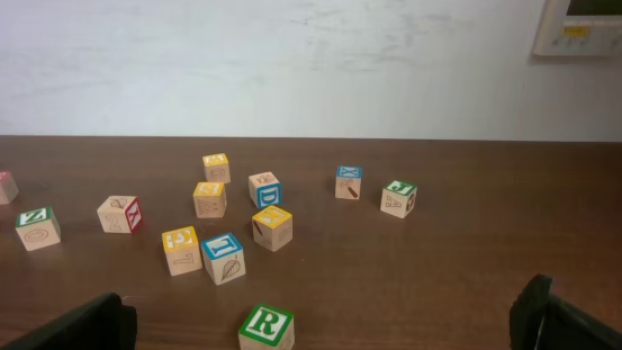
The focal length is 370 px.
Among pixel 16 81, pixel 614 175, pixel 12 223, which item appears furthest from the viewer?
pixel 16 81

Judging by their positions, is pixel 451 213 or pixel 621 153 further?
pixel 621 153

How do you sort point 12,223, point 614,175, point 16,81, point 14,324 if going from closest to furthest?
point 14,324, point 12,223, point 614,175, point 16,81

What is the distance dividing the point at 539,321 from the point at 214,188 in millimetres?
373

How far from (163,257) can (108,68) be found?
368 mm

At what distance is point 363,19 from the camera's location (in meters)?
0.538

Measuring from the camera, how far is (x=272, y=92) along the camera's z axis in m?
0.588

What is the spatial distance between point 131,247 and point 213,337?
154mm

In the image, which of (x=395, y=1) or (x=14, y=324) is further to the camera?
(x=395, y=1)

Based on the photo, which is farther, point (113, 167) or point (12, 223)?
point (113, 167)

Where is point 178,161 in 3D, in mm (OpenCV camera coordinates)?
(-200, -20, 546)

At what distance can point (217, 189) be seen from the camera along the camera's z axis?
41.5 cm

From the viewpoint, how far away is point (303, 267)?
0.350m

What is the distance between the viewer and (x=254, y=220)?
14.53 inches

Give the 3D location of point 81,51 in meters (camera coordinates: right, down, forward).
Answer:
(-0.355, -0.191, 0.557)

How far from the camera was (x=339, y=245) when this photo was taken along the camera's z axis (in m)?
0.380

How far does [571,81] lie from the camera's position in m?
0.584

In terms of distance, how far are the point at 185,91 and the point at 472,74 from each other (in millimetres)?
458

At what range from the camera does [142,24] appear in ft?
1.771

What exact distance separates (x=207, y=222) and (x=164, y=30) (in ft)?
1.037

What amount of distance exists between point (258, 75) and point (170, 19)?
0.150 m

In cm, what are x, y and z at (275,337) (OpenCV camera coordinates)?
(-2.5, 11.1, 24.7)

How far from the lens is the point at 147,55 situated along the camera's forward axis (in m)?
0.561
